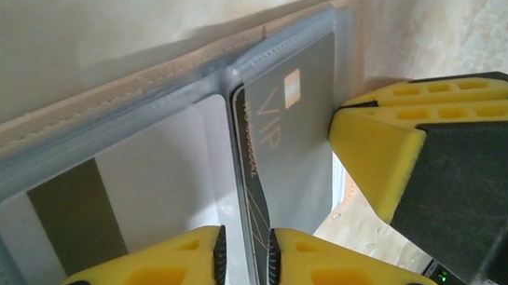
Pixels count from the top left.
**Question:** Suppose the photo fades out column by column, beginning on the left. Is the card holder seen at column 66, row 152 gone before the middle of the picture?
**Answer:** yes

**Question:** Which side edge of the frame is the card holder seen at column 66, row 152 closest to: left or right?
**Answer:** left

